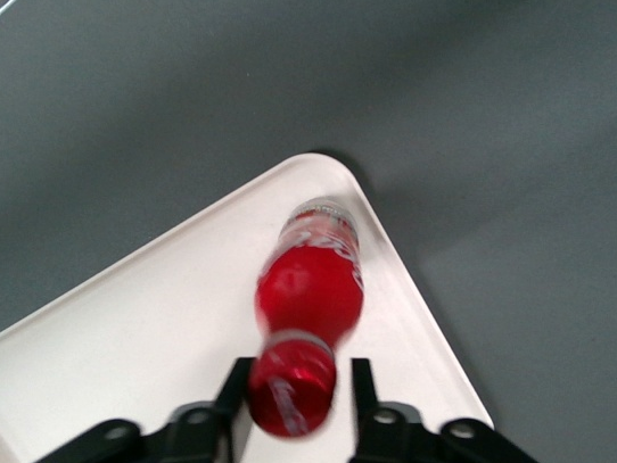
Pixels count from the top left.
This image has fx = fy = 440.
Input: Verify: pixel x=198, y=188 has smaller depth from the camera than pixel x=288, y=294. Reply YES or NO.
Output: NO
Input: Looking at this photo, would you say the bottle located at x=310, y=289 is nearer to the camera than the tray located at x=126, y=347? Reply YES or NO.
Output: YES
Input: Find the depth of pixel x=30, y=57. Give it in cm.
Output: 29.9 centimeters
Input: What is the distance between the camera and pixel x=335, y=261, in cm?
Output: 19.4 centimeters
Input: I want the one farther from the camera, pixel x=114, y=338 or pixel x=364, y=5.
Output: Pixel x=114, y=338
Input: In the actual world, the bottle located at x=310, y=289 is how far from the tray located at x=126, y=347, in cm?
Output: 21.5 centimeters
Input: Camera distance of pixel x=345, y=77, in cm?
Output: 28.1 centimeters
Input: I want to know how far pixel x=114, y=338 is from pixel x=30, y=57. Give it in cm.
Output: 20.4 centimeters
